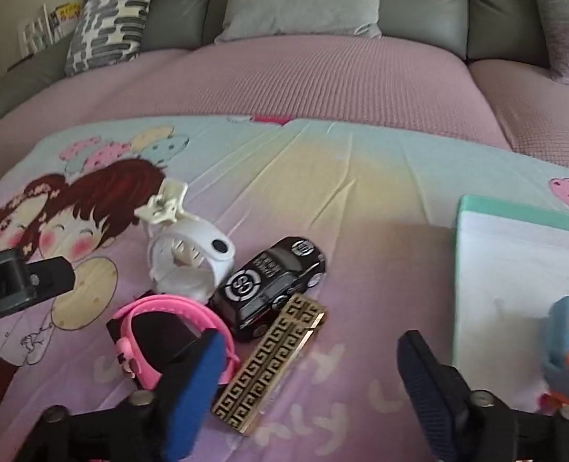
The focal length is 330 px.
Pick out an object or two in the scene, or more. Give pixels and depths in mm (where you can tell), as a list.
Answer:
- teal-rimmed white tray (476, 256): 183 mm
- cartoon-printed lilac cloth (329, 403): 141 mm
- gold-and-black fret-patterned box (272, 369): 147 mm
- pink band (176, 335)
- black toy car (272, 286): 168 mm

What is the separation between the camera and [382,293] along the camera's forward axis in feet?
0.59

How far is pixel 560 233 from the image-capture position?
16.8 cm

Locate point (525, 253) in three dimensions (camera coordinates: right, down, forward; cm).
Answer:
(16.4, 1.3, 17.7)

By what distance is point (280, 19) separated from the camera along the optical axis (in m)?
0.65

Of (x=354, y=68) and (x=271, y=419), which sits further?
(x=354, y=68)

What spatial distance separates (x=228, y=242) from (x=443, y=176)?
0.611 feet

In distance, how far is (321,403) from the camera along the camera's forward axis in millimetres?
142

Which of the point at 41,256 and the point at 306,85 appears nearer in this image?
the point at 41,256

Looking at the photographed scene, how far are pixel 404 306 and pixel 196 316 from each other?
11.4cm

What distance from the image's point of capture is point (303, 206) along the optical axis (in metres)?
0.24

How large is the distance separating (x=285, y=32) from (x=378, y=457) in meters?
0.79

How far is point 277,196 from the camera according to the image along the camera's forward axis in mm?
249

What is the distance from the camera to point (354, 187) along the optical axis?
0.25 metres

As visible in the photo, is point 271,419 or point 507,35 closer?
point 271,419

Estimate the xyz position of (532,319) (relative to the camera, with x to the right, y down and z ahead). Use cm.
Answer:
(14.6, 5.1, 14.5)

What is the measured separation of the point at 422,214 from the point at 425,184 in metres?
0.04

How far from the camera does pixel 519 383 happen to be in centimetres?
12.2
